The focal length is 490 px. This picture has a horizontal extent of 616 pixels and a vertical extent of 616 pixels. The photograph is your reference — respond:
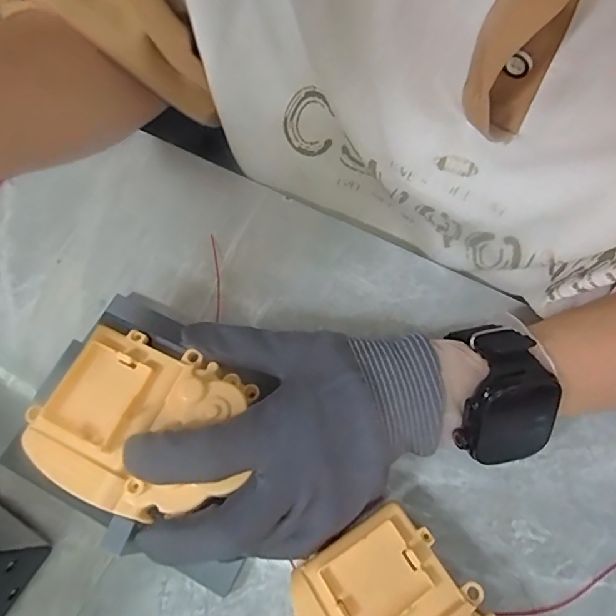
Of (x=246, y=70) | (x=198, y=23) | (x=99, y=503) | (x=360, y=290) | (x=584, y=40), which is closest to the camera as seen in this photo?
(x=584, y=40)

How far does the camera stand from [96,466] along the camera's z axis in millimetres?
209

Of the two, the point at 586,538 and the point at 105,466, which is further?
the point at 586,538

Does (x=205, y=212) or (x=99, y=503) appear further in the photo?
(x=205, y=212)

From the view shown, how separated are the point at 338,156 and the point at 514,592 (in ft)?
0.842

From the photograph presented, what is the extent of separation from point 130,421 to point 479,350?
0.160 m

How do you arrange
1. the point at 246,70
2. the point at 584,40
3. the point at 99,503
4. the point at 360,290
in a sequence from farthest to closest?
the point at 360,290
the point at 246,70
the point at 99,503
the point at 584,40

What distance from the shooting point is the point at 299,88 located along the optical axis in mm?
280

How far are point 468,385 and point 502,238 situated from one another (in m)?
0.077

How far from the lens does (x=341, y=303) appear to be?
0.973ft

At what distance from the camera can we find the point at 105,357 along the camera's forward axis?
0.740ft

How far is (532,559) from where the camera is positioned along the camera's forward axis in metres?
0.240

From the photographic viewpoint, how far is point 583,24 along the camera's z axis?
0.171 metres

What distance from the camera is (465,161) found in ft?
0.780

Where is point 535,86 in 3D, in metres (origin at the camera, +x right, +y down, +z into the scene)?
(0.091, -0.089, 0.196)

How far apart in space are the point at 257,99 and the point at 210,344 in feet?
0.486

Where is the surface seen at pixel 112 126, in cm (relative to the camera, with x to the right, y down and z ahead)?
(-10.8, -10.0, 26.9)

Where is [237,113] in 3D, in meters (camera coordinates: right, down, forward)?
(-0.042, -0.115, 0.288)

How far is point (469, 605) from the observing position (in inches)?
8.18

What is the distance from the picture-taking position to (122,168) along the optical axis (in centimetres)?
33.8

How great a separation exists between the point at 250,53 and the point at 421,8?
0.100 metres

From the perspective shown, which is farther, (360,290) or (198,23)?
(360,290)

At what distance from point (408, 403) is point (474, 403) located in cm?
2.9
